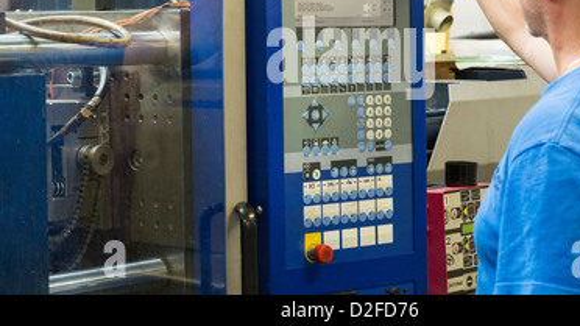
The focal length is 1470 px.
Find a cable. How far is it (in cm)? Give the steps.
Pixel: (72, 36)
Endpoints: (5, 21), (130, 36)
Apparent span = sqrt((130 - 5)^2 + (36 - 21)^2) = 126 px
Actual span: about 24.5 cm
Distance = focal length * actual span / apparent span = 1470 * 24.5 / 126 = 285.8 cm
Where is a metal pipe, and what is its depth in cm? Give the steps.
Pixel: (108, 281)
Endpoints: (49, 287), (167, 270)
Apparent span = sqrt((167 - 49)^2 + (287 - 270)^2) = 119 px
Actual span: about 24.1 cm
Distance = focal length * actual span / apparent span = 1470 * 24.1 / 119 = 297.7 cm
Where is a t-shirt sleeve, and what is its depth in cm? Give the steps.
Pixel: (558, 225)
Endpoints: (555, 145), (562, 294)
Apparent span = sqrt((562 - 555)^2 + (294 - 145)^2) = 149 px
Actual span: about 23.5 cm
Distance = focal length * actual span / apparent span = 1470 * 23.5 / 149 = 231.8 cm
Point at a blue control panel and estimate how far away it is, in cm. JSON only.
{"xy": [332, 83], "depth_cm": 300.4}
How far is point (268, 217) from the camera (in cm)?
293.6
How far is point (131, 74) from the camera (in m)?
3.00
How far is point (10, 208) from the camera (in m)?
2.72
